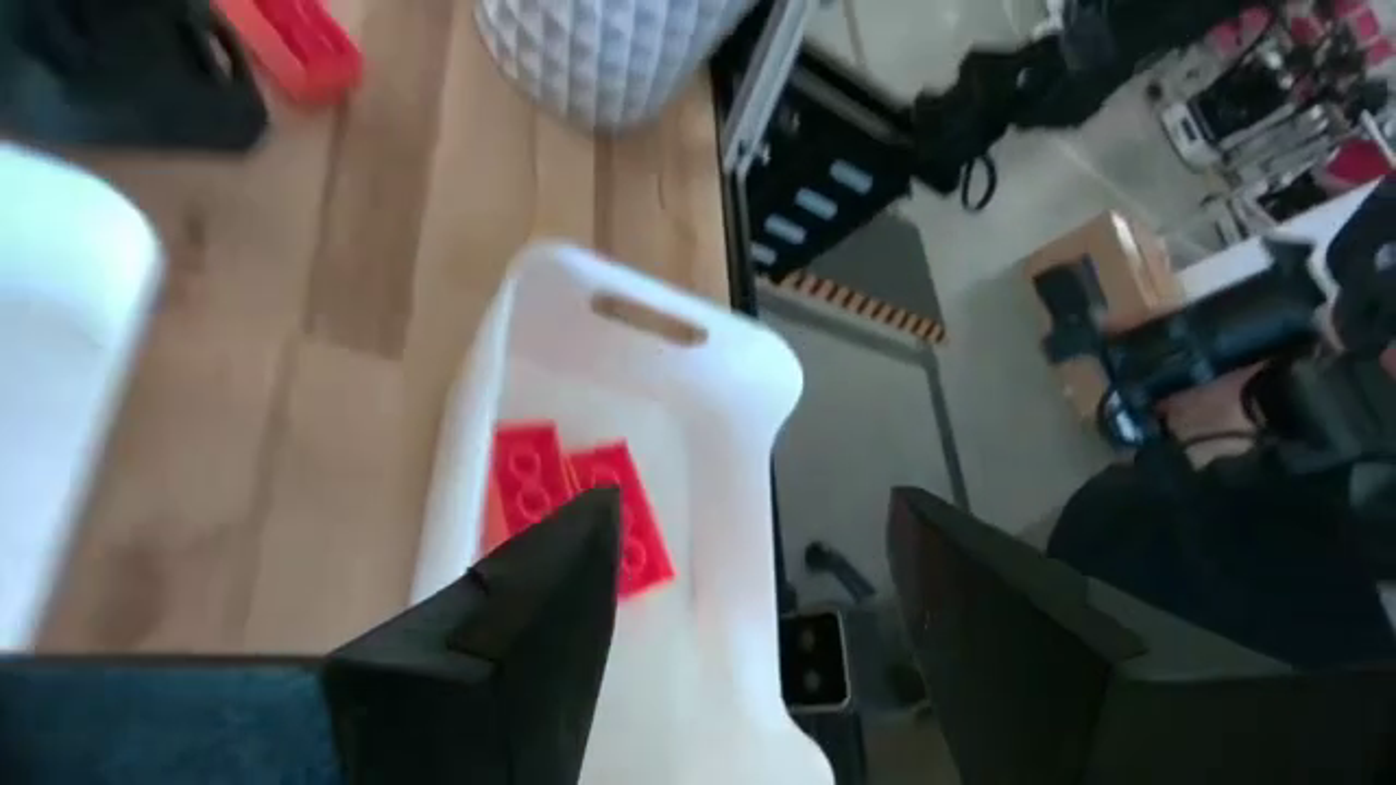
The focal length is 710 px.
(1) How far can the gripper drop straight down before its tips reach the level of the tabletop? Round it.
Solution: 20 centimetres.
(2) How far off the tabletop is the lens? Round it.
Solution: 28 centimetres.
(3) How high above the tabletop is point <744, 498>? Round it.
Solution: 4 centimetres.
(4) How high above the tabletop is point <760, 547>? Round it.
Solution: 5 centimetres.
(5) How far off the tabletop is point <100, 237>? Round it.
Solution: 7 centimetres.
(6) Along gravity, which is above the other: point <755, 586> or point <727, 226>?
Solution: Point <755, 586>.
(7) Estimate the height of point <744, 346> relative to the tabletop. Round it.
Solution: 7 centimetres.
